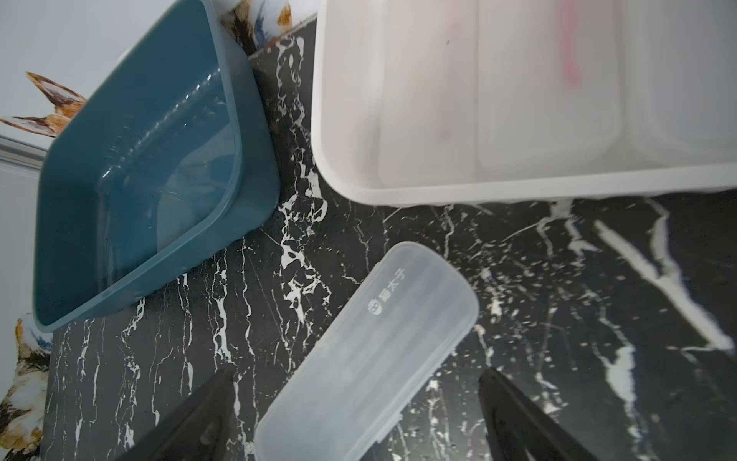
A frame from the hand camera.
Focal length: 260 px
Compared with the fingertips, the blue storage box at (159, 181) sits off to the side by 27.5 cm left.
The approach depth from the fingertips to the blue storage box is about 28.3 cm.
